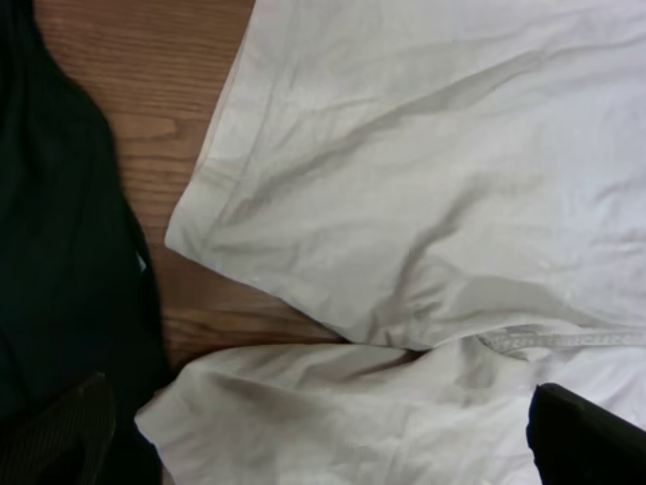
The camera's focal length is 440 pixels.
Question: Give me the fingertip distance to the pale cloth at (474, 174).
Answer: Straight-line range from the fingertips to the pale cloth at (474, 174): 9.7 inches.

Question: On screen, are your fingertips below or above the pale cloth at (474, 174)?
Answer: The fingertips appear below the pale cloth at (474, 174) in the image.

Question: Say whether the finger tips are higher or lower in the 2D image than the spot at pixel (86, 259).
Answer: In the 2D image, the finger tips appear lower than the spot at pixel (86, 259).

